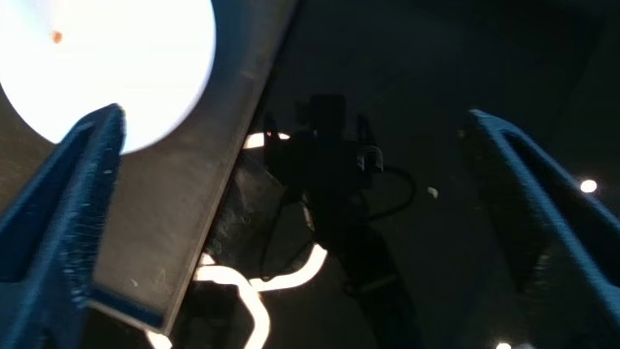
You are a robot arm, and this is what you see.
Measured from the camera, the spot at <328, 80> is 30.6 cm away.
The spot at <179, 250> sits 31.6 cm from the camera.
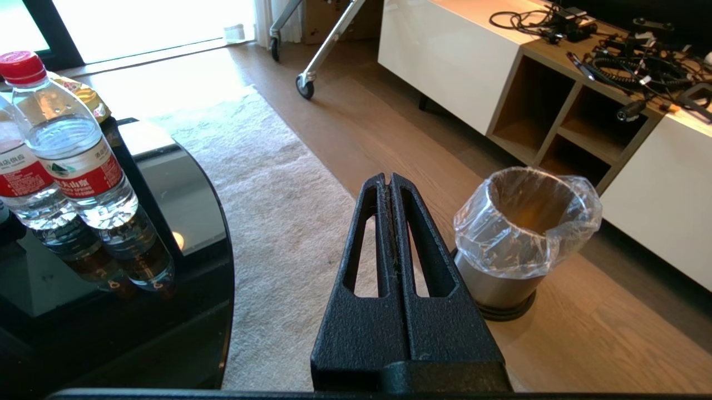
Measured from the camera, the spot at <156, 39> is 175.2 cm away.
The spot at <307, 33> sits 190.2 cm from the camera.
